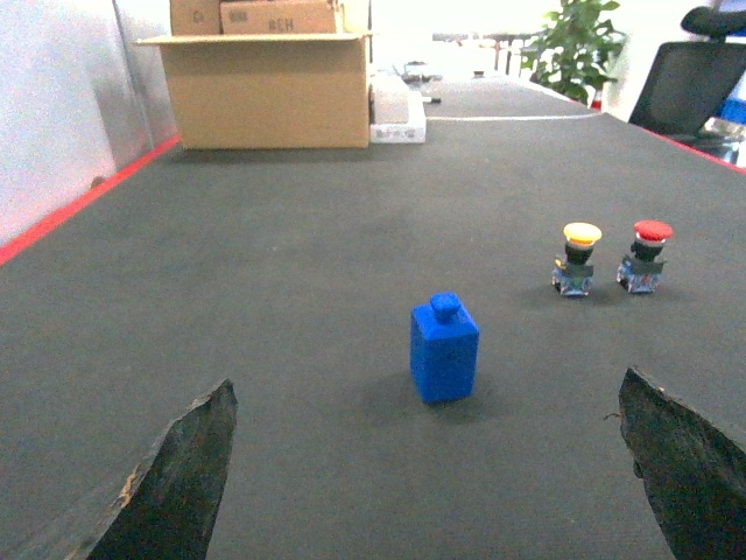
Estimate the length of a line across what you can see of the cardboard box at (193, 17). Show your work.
Actual size ≈ 11.3 cm
Edges: (170, 17), (219, 17)
Apparent size = 219 - 170 = 49 px
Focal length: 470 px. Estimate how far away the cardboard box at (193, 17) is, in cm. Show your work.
Distance = focal length × actual size / apparent size = 470 × 11.3 / 49 = 108.4 cm
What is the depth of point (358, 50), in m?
1.029
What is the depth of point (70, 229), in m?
0.752
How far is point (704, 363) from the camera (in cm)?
44.1
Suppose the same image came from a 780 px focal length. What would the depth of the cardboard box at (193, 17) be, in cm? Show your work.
Distance = focal length × actual size / apparent size = 780 × 11.3 / 49 = 179.9 cm
